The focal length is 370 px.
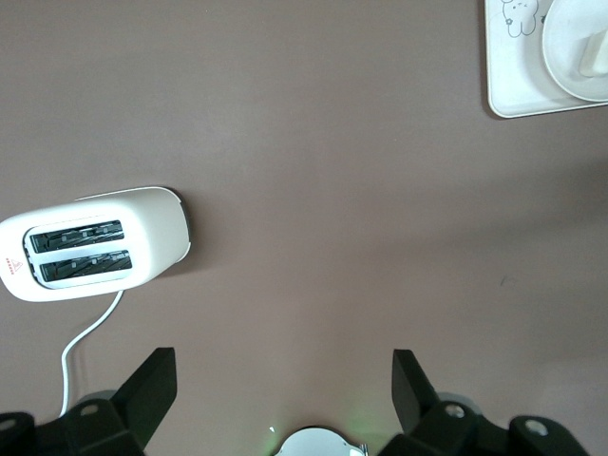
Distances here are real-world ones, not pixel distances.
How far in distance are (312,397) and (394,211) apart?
1.280 ft

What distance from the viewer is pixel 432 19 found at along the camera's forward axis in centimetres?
57.1

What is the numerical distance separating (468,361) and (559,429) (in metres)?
0.67

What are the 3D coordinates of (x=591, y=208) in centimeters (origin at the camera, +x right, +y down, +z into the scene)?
(48.8, -4.0, 62.6)

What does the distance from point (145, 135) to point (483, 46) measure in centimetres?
56.6

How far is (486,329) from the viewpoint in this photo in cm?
67.5

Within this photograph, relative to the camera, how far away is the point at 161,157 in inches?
24.52

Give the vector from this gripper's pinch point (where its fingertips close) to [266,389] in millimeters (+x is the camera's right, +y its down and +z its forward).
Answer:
(-68, 243, 544)

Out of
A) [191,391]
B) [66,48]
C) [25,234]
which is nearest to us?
[25,234]

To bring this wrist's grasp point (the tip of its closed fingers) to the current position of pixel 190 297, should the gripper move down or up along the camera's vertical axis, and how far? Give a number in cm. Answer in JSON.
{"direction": "down", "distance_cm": 5.8}

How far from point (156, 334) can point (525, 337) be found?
689mm

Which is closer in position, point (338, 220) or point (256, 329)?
point (338, 220)

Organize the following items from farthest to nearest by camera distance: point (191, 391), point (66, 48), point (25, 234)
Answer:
point (191, 391), point (66, 48), point (25, 234)

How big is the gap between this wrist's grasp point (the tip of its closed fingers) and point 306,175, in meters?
0.49

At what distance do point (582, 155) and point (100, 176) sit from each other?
818 mm

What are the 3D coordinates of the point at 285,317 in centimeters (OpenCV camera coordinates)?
(-4.0, 15.7, 67.7)

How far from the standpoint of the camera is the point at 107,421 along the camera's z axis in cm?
10.3

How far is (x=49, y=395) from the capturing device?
71.9 cm

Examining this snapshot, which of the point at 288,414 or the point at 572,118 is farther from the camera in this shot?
the point at 288,414

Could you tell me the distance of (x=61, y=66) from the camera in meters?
0.60

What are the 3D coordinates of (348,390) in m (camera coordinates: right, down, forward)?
(0.079, 0.305, 0.706)

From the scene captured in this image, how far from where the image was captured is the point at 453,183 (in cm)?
62.2

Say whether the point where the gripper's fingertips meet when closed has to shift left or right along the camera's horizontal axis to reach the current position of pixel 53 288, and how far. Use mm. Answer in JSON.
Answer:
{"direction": "left", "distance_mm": 349}

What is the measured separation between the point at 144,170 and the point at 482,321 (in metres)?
0.66

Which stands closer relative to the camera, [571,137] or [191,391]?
[571,137]

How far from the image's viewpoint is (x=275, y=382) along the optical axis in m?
0.70

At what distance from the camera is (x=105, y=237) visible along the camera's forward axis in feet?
1.72
